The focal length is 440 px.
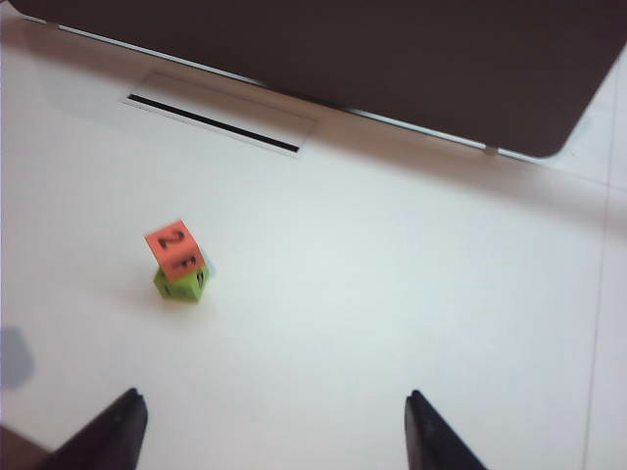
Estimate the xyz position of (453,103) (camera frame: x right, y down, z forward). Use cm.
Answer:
(22.5, -21.9, 75.1)

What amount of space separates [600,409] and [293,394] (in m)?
0.376

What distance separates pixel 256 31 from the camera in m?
0.798

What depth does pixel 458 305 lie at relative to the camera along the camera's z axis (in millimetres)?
628

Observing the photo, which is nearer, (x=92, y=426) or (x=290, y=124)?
(x=92, y=426)

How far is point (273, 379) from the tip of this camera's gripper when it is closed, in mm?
490

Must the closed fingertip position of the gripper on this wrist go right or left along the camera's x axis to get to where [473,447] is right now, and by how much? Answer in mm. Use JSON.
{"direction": "right", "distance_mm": 188}

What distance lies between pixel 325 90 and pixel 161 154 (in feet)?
1.065

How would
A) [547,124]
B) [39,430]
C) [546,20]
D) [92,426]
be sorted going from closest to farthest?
[92,426]
[39,430]
[546,20]
[547,124]

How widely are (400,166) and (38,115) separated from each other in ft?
2.273

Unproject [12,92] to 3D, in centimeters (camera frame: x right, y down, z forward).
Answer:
(-61.7, -28.4, 89.6)

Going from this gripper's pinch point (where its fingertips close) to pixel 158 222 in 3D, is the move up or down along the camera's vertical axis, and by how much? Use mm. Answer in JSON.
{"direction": "up", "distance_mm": 54}

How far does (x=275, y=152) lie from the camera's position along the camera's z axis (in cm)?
80.7

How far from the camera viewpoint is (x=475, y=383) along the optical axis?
56.3cm

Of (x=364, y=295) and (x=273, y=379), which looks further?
(x=364, y=295)

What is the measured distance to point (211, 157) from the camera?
0.797 meters

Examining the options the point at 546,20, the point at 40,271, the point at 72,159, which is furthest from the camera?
the point at 72,159

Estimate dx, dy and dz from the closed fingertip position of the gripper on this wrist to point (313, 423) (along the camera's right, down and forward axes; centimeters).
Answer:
(0.3, 18.9, 43.5)

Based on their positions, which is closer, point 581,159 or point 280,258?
point 280,258

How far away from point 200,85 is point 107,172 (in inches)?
10.98

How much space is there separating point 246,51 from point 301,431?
66.8cm

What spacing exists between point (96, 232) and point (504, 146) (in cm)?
68.9

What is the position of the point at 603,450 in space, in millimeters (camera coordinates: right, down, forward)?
(332, 254, 518)

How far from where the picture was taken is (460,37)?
65.6cm

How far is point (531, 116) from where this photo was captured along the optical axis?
0.711 meters

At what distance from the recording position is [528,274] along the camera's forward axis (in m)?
0.661

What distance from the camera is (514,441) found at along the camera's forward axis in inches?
20.60
